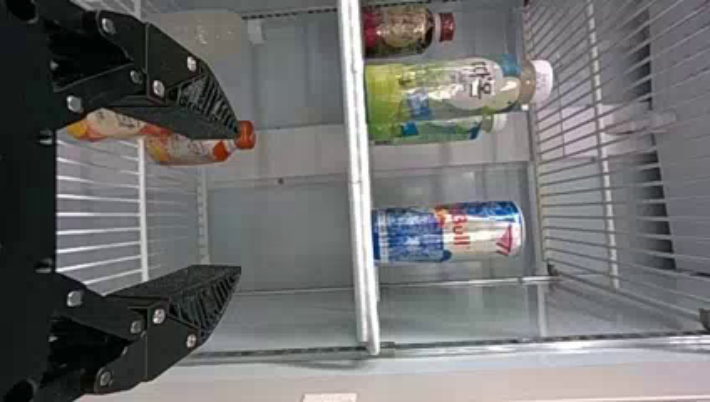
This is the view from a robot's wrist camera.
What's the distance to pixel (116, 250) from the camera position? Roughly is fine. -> 400 millimetres
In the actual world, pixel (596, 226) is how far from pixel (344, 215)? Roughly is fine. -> 398 millimetres
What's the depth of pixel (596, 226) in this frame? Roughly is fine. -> 558 millimetres
